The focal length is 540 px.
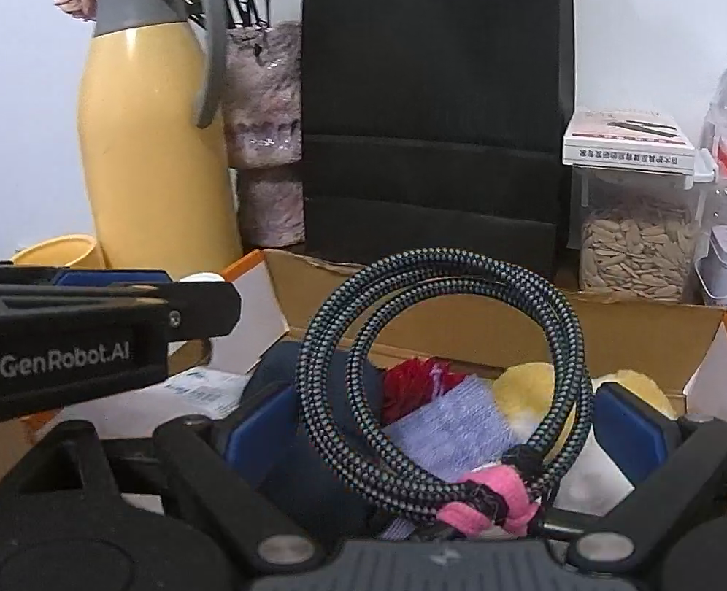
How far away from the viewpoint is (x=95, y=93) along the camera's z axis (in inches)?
15.72

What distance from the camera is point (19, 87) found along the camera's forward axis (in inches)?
35.50

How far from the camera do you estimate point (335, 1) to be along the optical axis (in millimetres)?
448

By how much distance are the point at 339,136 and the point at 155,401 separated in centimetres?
32.3

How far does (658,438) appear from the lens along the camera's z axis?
3.70 inches

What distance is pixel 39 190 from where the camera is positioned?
988mm

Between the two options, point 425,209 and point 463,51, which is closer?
point 463,51

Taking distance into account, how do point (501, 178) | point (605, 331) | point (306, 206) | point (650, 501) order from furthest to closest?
point (306, 206) > point (501, 178) > point (605, 331) > point (650, 501)

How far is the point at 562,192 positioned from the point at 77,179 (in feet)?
2.840

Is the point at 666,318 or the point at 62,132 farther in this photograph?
the point at 62,132

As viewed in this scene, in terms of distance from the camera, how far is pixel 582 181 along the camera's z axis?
40.9 cm

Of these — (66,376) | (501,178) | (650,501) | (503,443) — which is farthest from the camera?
(501,178)

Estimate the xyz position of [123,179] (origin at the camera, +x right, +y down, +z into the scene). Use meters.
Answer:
(-0.205, -0.093, 0.420)

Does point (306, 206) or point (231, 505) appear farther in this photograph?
point (306, 206)

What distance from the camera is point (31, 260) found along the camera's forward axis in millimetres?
436

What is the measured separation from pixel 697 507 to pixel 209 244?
45.5 centimetres

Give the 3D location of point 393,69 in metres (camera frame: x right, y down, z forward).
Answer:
(0.022, -0.198, 0.450)

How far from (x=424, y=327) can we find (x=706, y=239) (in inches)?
10.91

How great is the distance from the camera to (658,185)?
37.1cm

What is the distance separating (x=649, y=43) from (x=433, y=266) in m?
0.425

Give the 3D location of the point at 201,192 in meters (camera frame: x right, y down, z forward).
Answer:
(-0.142, -0.086, 0.452)

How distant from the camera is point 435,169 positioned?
467mm

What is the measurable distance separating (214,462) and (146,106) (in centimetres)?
39.7
